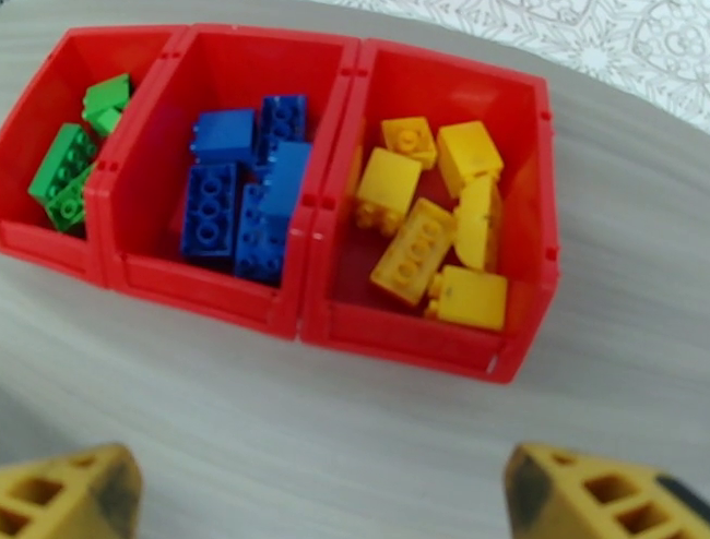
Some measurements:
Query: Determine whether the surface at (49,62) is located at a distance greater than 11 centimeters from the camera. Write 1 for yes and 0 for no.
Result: 1
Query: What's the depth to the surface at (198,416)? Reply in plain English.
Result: Measured from the camera, the surface at (198,416) is 25.2 centimeters away.
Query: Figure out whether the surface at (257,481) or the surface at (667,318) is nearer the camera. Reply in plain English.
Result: Between the surface at (667,318) and the surface at (257,481), the lens is nearest to the surface at (257,481).
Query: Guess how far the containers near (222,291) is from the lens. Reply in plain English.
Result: The depth of the containers near (222,291) is 23.6 centimeters.
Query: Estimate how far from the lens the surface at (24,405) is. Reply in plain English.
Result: In this image, the depth of the surface at (24,405) is roughly 24.4 centimeters.
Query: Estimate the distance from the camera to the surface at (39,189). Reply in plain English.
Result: The range from the camera to the surface at (39,189) is 26.7 centimeters.
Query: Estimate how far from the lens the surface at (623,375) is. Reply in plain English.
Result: Seen from the camera, the surface at (623,375) lies at a depth of 26.4 centimeters.
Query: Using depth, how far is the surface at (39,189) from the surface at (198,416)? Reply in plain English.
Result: The 3D distance between the surface at (39,189) and the surface at (198,416) comes to 19.8 centimeters.
